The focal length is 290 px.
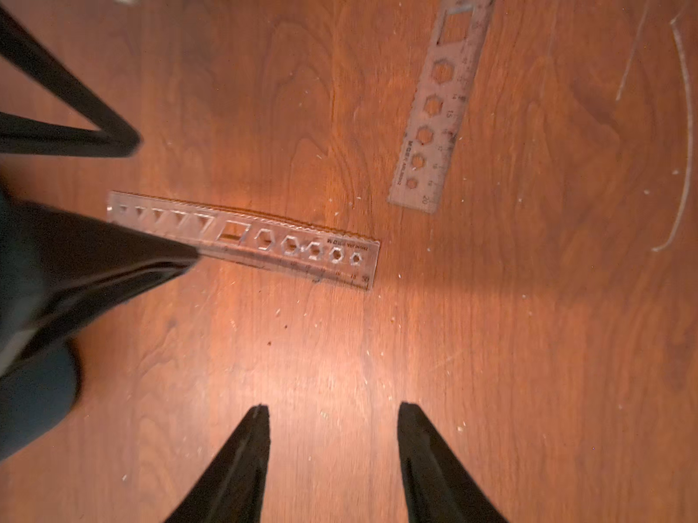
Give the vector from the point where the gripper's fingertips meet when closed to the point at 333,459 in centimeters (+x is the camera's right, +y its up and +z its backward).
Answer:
(-0.9, -7.4, -10.1)

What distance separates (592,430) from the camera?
0.176 meters

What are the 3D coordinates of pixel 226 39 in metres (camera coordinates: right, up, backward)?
(-0.082, 0.139, -0.193)

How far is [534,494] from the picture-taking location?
18.2cm

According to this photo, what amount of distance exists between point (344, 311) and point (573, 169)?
0.507 feet

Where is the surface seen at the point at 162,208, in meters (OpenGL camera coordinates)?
(-0.132, 0.035, -0.205)

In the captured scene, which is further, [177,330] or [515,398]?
[177,330]

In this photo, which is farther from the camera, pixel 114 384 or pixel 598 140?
pixel 114 384

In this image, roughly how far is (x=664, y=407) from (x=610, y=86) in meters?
0.171

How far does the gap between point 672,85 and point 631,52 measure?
2.7 centimetres

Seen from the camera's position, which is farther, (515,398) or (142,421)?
(142,421)

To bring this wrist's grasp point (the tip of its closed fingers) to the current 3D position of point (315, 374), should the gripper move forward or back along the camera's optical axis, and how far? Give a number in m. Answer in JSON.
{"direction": "forward", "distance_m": 0.100}

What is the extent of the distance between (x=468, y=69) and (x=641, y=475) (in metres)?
0.241

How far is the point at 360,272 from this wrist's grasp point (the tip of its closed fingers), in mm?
102

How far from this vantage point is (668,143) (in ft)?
0.541

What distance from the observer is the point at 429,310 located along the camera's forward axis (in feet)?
0.606

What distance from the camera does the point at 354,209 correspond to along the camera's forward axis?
0.614ft

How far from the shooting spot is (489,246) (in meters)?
0.178

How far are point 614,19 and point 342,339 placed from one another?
0.230 m

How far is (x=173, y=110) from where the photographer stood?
0.201m

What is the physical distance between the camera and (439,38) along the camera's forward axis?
0.176 m

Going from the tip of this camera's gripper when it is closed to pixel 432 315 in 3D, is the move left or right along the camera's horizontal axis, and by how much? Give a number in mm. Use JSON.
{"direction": "right", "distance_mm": 54}

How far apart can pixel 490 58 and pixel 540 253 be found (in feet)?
0.362

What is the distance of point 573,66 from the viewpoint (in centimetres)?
16.8

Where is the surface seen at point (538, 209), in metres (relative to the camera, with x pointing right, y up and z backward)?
(0.110, 0.028, -0.174)
